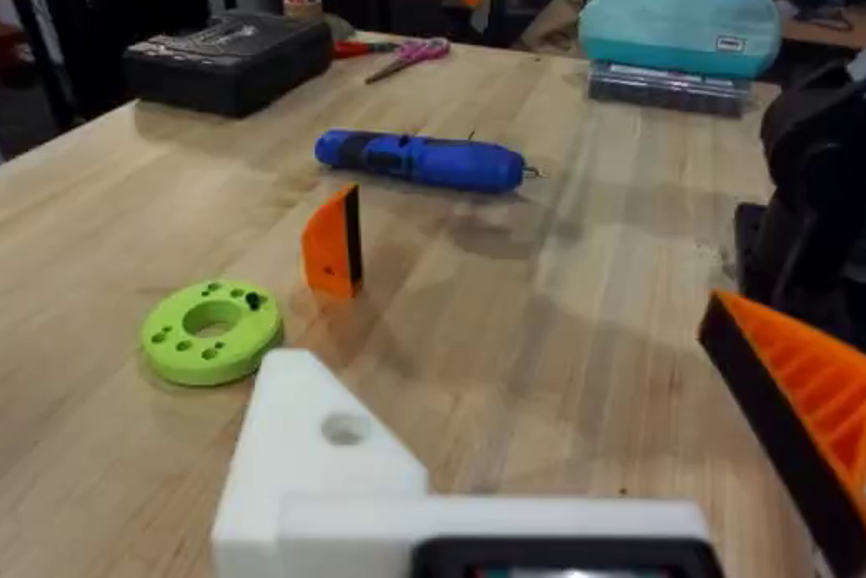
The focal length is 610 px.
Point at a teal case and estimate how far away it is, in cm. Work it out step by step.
Pixel: (696, 27)
Edge pixels: (582, 12), (781, 36)
Size in the image = sqrt((781 - 582)^2 + (36 - 12)^2) = 200 px
Actual size ≈ 23.3 cm
Distance = focal length * actual size / size in the image = 610 * 23.3 / 200 = 71.1 cm
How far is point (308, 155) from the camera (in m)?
0.639
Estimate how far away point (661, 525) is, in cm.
9.9
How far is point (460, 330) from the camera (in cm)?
42.4
